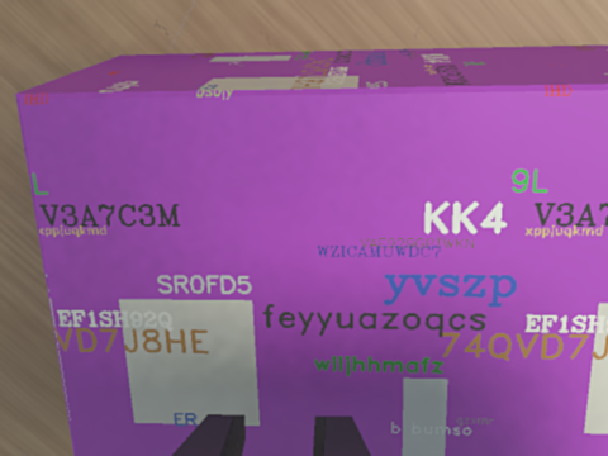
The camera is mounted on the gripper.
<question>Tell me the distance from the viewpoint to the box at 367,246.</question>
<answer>The depth is 4.7 inches.</answer>
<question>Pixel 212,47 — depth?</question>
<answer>6.5 inches, roughly.</answer>
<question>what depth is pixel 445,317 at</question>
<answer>Estimated at 4.8 inches.</answer>
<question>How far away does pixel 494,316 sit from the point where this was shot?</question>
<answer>Its depth is about 4.8 inches.</answer>
